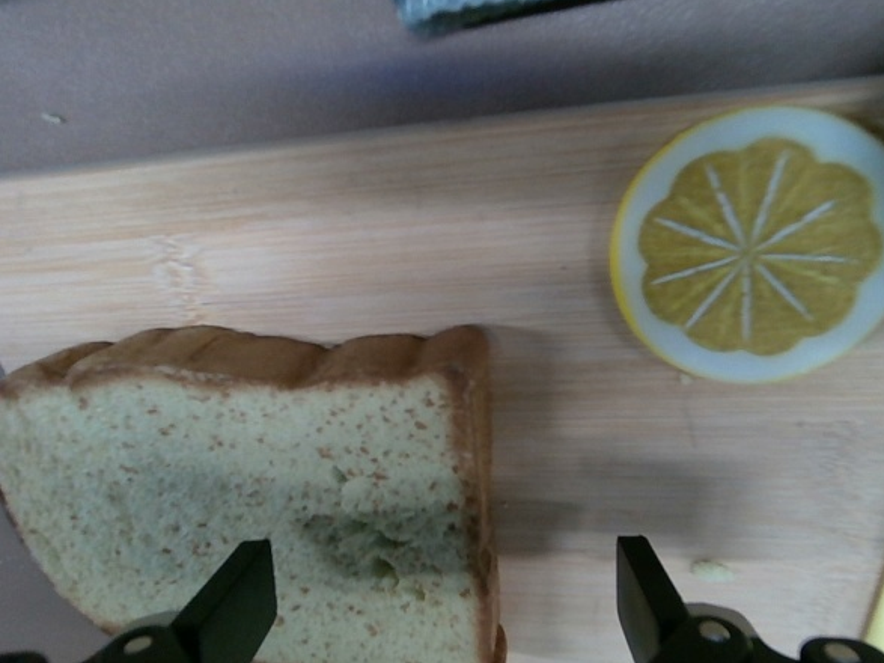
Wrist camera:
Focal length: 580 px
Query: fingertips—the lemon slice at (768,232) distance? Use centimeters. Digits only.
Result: 11.5
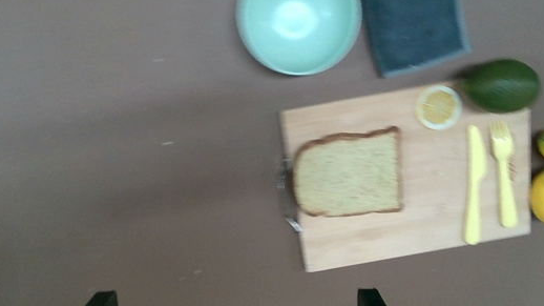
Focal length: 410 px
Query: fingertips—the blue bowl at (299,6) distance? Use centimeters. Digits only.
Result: 40.9
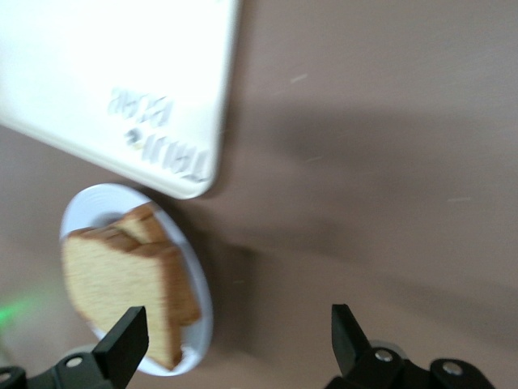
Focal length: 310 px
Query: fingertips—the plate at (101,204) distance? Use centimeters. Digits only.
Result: 22.8
